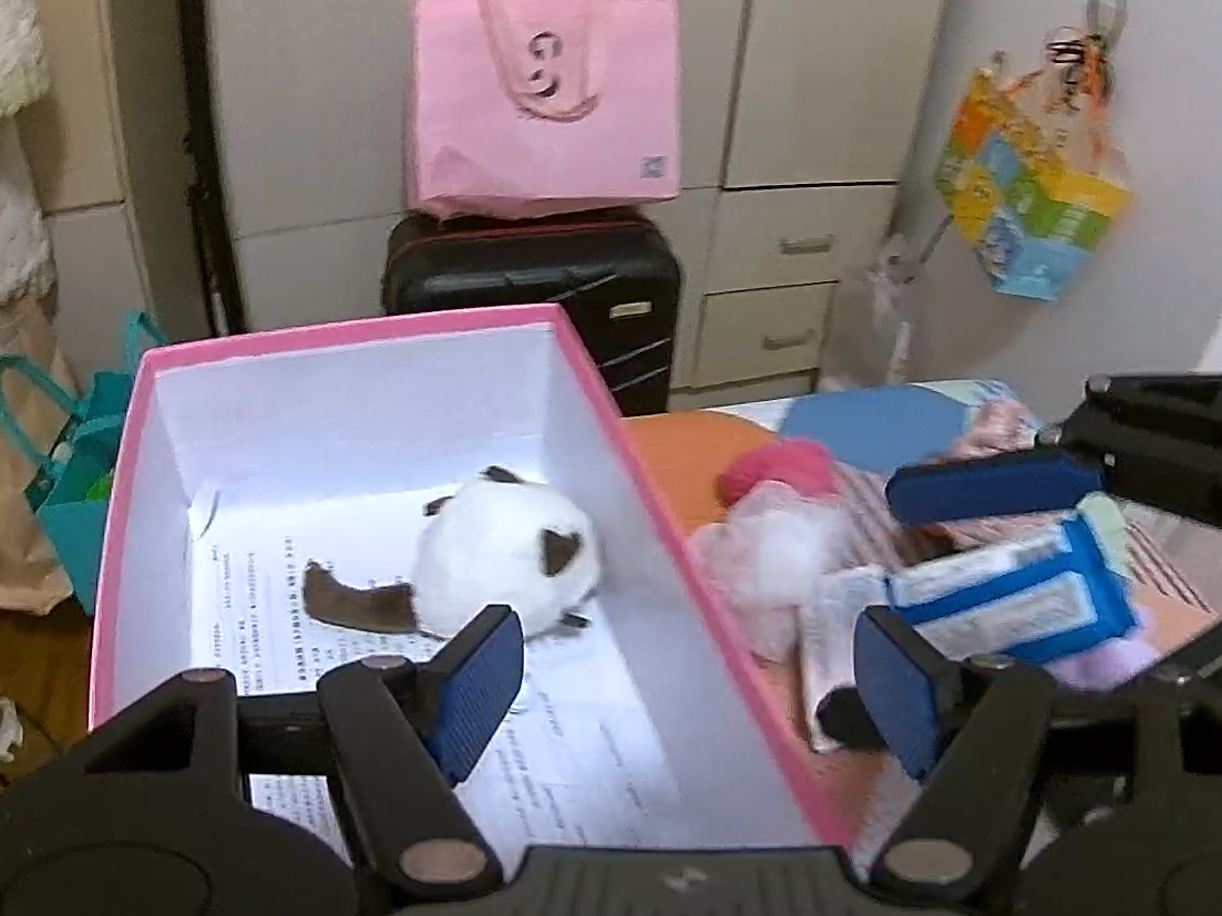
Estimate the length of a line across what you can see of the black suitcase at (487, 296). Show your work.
Physical size ≈ 35.7 cm
Edges: (384, 284), (676, 318)
Size in the image = √((676 - 384)² + (318 - 284)²) = 294 px
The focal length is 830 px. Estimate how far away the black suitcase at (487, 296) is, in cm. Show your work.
Depth = focal length × physical size / size in the image = 830 × 35.7 / 294 = 100.8 cm
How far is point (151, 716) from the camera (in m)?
0.080
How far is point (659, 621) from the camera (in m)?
0.311
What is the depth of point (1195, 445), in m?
0.178
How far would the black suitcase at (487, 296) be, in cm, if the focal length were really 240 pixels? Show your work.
Depth = focal length × physical size / size in the image = 240 × 35.7 / 294 = 29.1 cm
